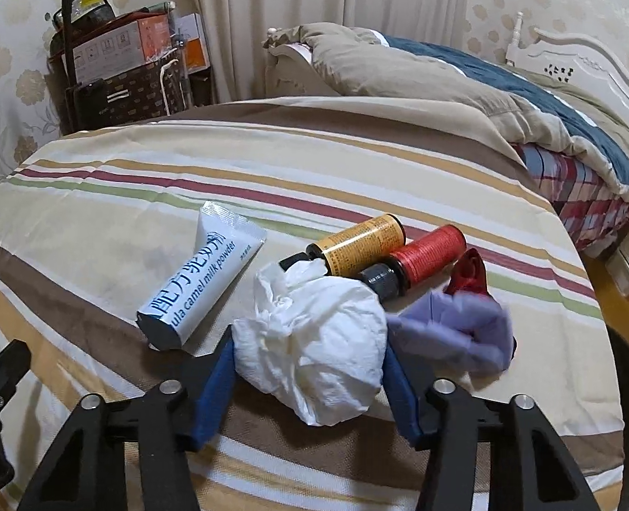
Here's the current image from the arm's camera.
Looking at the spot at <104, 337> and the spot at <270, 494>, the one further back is the spot at <104, 337>.
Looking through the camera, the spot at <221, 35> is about 129.8 cm away.
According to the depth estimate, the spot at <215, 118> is 29.4 cm from the camera.
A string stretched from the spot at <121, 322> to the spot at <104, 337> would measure 1.4 cm.
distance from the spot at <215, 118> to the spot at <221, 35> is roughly 162.4 cm
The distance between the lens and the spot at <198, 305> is 11.3 cm.
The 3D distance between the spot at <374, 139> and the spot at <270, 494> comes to 29.0 cm.
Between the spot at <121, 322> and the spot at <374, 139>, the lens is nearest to the spot at <121, 322>.
